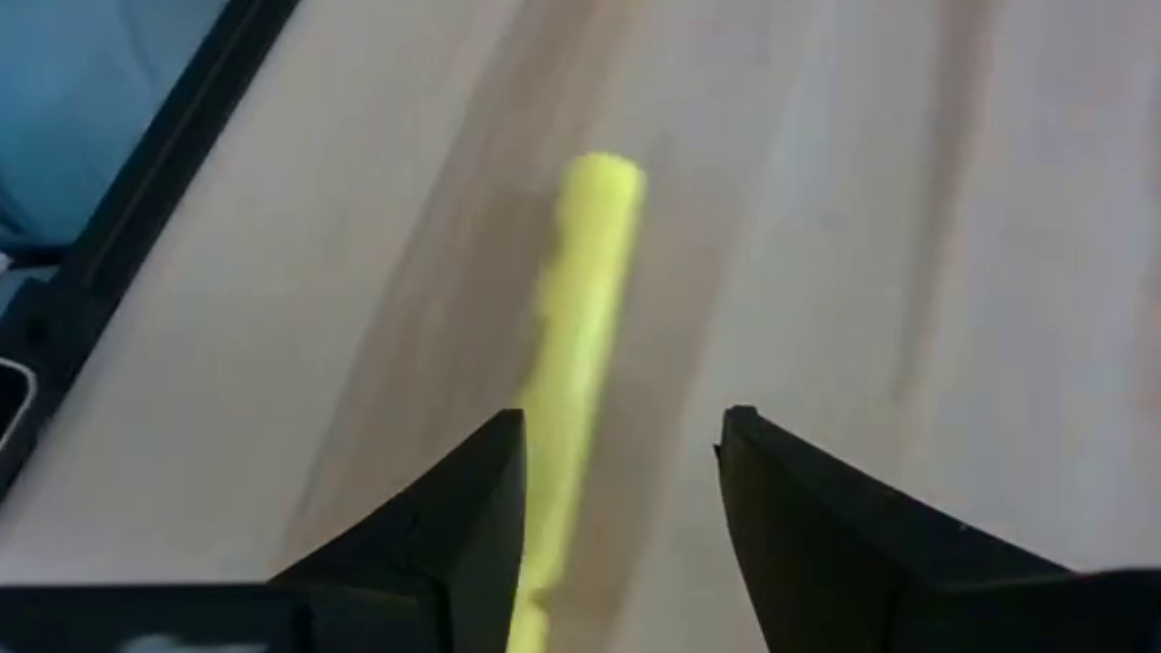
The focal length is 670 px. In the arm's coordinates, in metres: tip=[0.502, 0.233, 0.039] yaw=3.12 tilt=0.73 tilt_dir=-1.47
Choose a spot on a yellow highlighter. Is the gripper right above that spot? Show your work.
Yellow highlighter: at (582, 285)
Where the gripper would land: (640, 483)
Gap right in the image ≈ -0.011 m
Gap up in the image ≈ 0.041 m
Image right, in the arm's axes = (cos(yaw), sin(yaw)) = (cos(3.12), sin(3.12)) = (-1.000, 0.022)
Image up, in the arm's axes = (-sin(yaw), cos(yaw)) = (-0.022, -1.000)
Move = gap right * image right + gap up * image up = -0.011 * (-1.000, 0.022) + 0.041 * (-0.022, -1.000) = (0.010, -0.041) m
Target = tip + move = (0.502, 0.233) + (0.010, -0.041) = (0.512, 0.192) m
Distance to move = sqrt(0.010^2 + (-0.041)^2) = 0.042 m
Lined up (within 0.02 m)? 0.042 >= 0.02, so no
